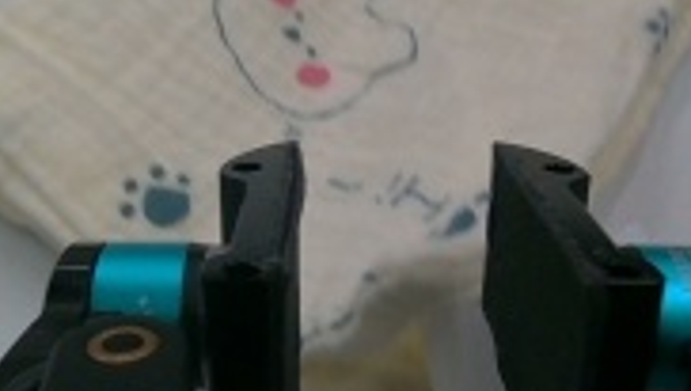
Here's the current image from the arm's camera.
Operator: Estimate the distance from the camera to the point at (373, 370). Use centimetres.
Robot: It's 13.7 cm away.
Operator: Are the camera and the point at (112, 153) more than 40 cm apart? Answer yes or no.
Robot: No.
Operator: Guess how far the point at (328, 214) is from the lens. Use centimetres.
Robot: Somewhere near 17.3 cm.
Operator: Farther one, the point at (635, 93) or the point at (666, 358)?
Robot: The point at (635, 93) lies farther out.
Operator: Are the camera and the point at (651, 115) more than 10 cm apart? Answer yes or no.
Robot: Yes.
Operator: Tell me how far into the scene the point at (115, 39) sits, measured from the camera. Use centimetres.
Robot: About 19.8 cm.
